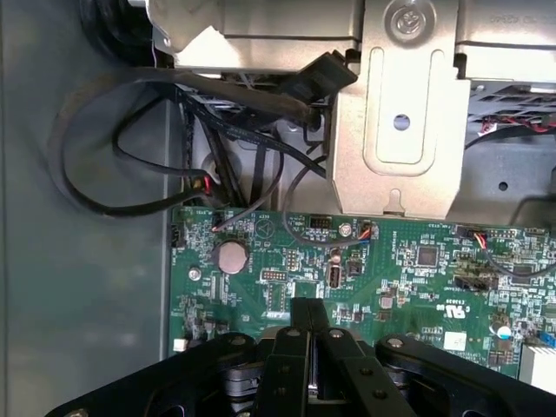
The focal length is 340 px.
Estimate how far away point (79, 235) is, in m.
0.131
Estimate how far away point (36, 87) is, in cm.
10.5
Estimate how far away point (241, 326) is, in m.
0.223
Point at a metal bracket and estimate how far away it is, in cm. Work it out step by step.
Position in the image: (398, 134)
Opposite edges: (337, 101), (467, 112)
Apparent size = √((467 − 337)² + (112 − 101)²) = 130 px
Physical size ≈ 4.8 cm
Distance = focal length × physical size ÷ apparent size = 340 × 4.8 ÷ 130 = 12.6 cm
